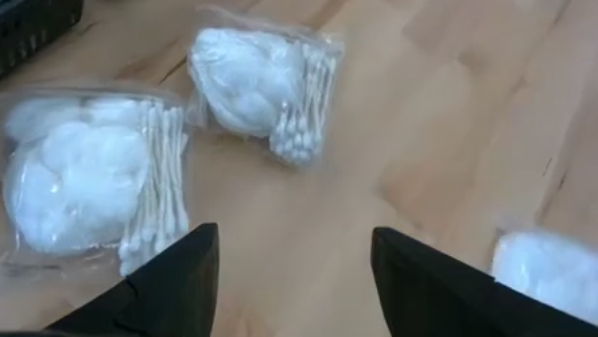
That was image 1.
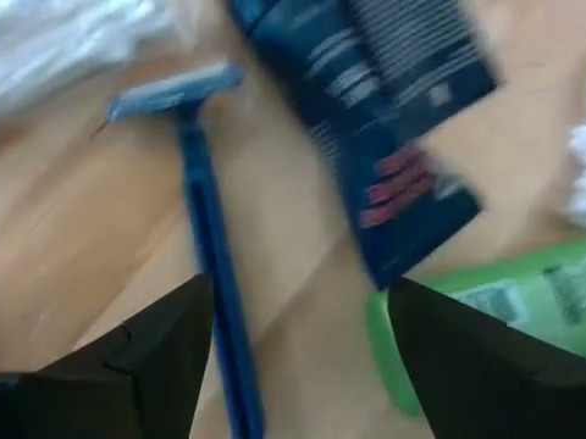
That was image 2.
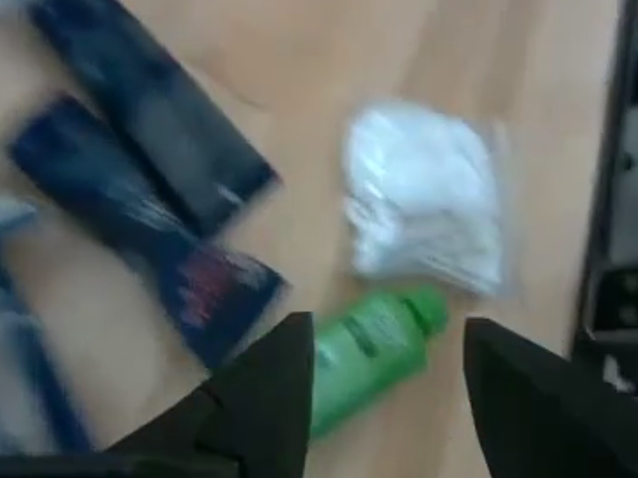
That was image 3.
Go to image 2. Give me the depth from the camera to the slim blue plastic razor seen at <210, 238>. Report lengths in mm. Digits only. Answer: 116
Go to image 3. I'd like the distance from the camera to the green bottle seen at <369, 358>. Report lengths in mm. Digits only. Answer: 211
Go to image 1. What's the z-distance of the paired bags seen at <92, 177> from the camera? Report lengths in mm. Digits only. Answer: 180
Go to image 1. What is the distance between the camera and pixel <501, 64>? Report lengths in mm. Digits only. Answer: 332
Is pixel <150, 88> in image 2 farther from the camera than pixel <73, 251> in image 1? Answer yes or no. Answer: no
